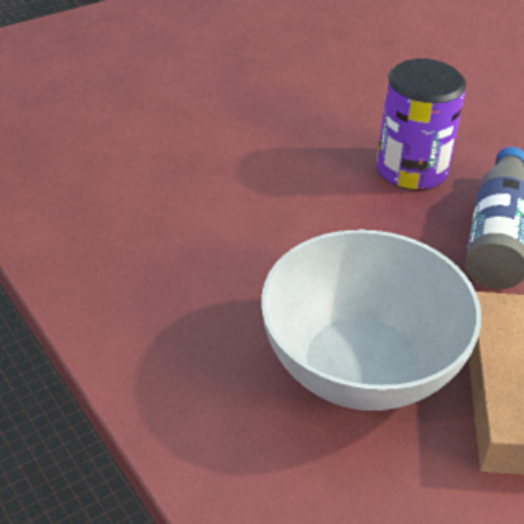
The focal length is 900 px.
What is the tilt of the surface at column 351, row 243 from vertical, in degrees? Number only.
9
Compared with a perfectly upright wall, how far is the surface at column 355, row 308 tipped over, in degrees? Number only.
43
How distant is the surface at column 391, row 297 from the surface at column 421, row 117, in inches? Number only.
7.3
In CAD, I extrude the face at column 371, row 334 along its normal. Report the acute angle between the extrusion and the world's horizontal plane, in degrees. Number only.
90
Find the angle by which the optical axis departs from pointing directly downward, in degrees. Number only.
47
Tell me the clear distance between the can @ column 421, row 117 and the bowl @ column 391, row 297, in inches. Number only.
5.8
